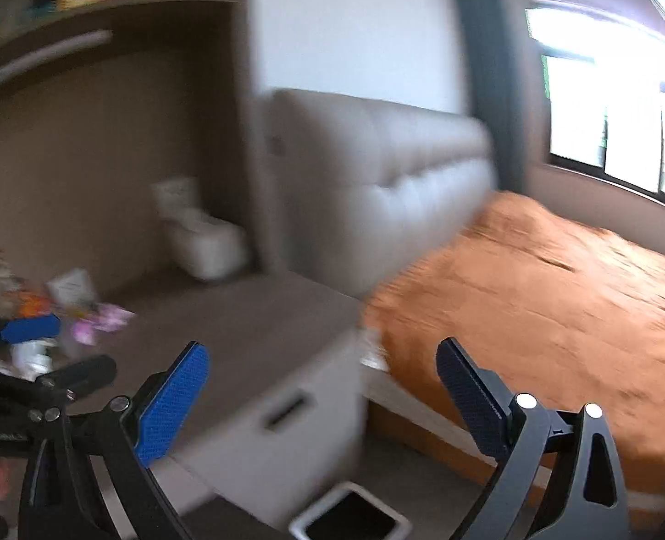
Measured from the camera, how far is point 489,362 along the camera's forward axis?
1.906 ft

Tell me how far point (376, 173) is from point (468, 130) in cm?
94.6

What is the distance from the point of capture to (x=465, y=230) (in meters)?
1.242

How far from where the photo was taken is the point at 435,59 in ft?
3.656

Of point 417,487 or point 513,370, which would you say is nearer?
point 513,370

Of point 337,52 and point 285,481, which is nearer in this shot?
point 285,481

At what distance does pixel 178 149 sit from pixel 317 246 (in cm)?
41.3

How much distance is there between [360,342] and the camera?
1.444 ft

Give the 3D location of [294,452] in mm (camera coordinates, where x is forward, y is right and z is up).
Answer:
(414, -63, -318)

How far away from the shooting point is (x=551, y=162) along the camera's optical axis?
1486 millimetres

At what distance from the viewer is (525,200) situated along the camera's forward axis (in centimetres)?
141.1

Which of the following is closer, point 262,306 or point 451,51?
point 262,306

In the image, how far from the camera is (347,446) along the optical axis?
58.1 cm

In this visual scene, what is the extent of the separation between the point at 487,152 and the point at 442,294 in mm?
1309

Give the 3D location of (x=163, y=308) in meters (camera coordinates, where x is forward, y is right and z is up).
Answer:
(0.403, -0.278, -0.064)

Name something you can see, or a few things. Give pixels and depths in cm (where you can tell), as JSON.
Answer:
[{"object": "bin", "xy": [351, 527]}, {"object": "tabletop", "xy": [241, 327], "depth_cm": 36.2}]

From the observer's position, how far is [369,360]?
0.654m

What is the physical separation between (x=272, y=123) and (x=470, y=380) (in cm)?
69.4
